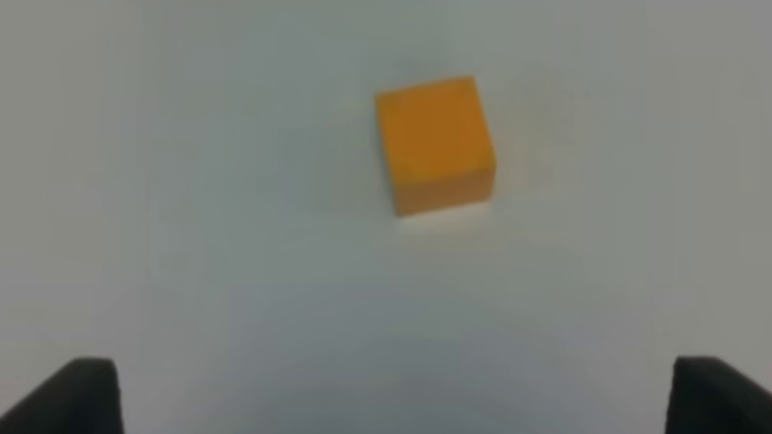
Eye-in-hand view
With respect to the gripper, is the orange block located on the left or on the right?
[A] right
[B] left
[A] right
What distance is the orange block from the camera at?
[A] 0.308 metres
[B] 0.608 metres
[A] 0.308 metres
